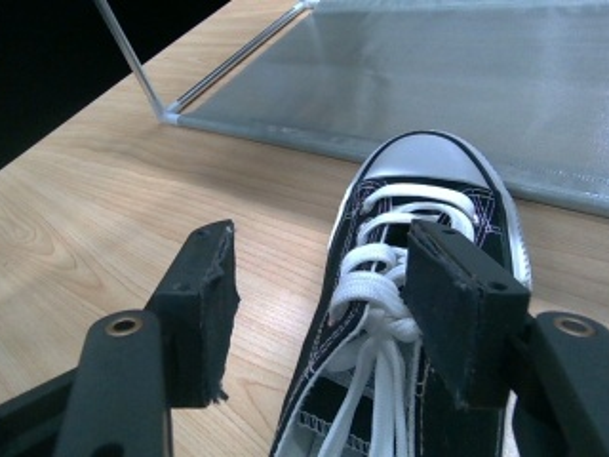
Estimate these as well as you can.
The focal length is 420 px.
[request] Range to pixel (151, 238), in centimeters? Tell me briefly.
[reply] In this image, the depth of pixel (151, 238) is roughly 30.6 centimeters.
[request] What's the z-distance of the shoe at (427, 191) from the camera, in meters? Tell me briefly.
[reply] The depth of the shoe at (427, 191) is 0.184 meters.
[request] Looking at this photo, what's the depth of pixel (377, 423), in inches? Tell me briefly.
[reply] From the lens, pixel (377, 423) is about 4.9 inches away.
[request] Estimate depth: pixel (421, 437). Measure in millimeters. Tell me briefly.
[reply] Pixel (421, 437) has a depth from the camera of 112 millimeters.
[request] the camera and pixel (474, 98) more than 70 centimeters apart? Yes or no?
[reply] No.
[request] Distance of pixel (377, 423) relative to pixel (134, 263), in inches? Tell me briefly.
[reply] Straight-line distance, pixel (134, 263) to pixel (377, 423): 8.8 inches.
